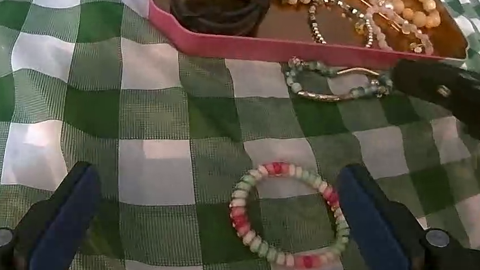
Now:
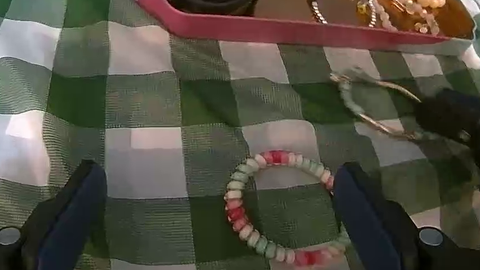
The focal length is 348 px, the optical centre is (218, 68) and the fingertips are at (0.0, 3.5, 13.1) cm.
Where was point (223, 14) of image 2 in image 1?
[229, 34]
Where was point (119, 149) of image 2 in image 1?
[131, 159]
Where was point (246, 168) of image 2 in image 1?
[249, 178]
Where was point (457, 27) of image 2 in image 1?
[450, 47]
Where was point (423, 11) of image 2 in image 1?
[418, 31]
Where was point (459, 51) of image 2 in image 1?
[452, 70]
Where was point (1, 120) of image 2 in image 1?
[19, 129]
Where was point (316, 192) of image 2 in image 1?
[314, 201]
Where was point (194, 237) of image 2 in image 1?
[201, 241]
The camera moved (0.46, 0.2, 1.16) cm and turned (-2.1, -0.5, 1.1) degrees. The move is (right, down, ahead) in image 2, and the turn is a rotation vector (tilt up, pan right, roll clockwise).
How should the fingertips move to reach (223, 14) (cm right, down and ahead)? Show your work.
Match in image 1: (229, 34)
Lens distortion: small
Without the rotation = (229, 34) rotated by (2.1, 0.5, -1.1) degrees = (231, 21)
Disparity in x = 231 - 223 = 8 px, too small to triangulate
Estimated depth ~ 17.4 cm
Right of the camera = (x - centre x) * depth / focal length = (223 - 218) * 17.4 / 348 = 0.2 cm
Down from the camera = (y - centre y) * depth / focal length = (14 - 68) * 17.4 / 348 = -2.7 cm
From the fingertips = (right, down, depth) - fingertips = (0.2, -2.7, 17.4) - (0.0, 3.5, 13.1) = (0.2, -6.2, 4.3) cm
Would the fingertips close on that exact spot? no
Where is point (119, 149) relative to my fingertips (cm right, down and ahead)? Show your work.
Match in image 1: (131, 159)
Lens distortion: small
Without the rotation = (131, 159) rotated by (2.1, 0.5, -1.1) degrees = (137, 147)
Disparity in x = 137 - 119 = 18 px
Pixels from centre = 137 - 218 = -81 px
Depth = (focal length * move right - pixels from centre * move ahead) / disparity = (348 * 0.46 - (-81) * 1.16) / 18 = (160.08 - (-93.96)) / 18 = 254.04 / 18 = 14.1 cm
Right of the camera ~ -4.2 cm
Down from the camera ~ 3.4 cm
From the fingertips = (right, down, depth) - fingertips = (-4.2, 3.4, 14.1) - (0.0, 3.5, 13.1) = (-4.2, -0.1, 1.0) cm
Would the fingertips close on that exact spot? maybe
